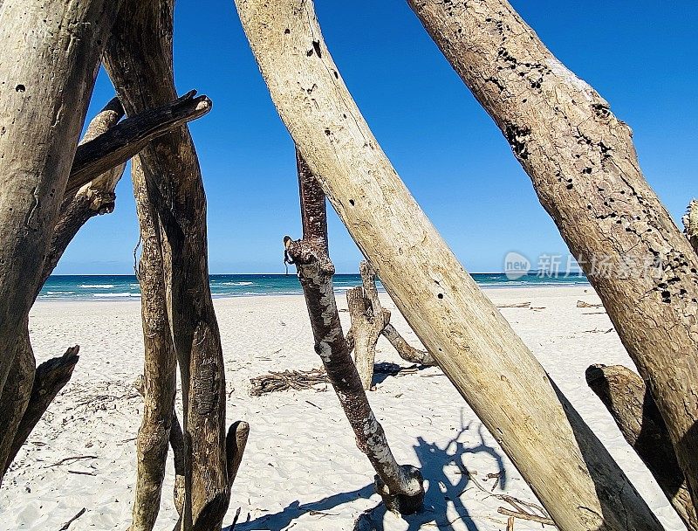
Of the point at <425, 10> and the small twig on sand located at <525, 516>, nearest the camera position is the point at <425, 10>.
From the camera's viewpoint, the farther of the driftwood log located at <338, 355> and the point at <633, 298> is the driftwood log located at <338, 355>.
From the viewpoint of this photo, the point at <459, 358> is 7.2ft away.
The direct distance between the driftwood log located at <338, 355> and the small twig on sand located at <525, 516> works out to 5.3ft.
The distance from the camera to the point at <167, 229> is 9.9ft.
distance from the point at <459, 358> to the point at <633, 298> is roughly 1.9ft
